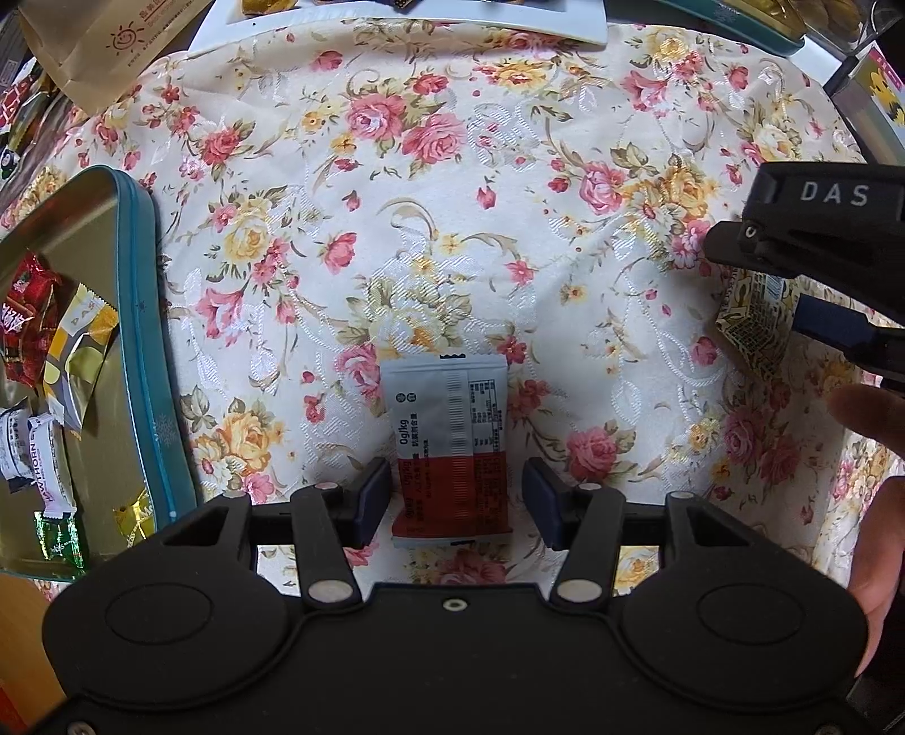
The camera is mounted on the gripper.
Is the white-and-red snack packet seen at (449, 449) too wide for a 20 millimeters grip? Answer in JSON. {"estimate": true}
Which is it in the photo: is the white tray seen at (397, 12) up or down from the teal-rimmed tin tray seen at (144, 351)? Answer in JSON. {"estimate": "up"}
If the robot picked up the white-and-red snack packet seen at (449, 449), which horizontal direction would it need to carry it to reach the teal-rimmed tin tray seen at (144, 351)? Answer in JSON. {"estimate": "left"}
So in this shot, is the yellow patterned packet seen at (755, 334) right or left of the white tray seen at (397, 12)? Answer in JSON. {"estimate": "right"}
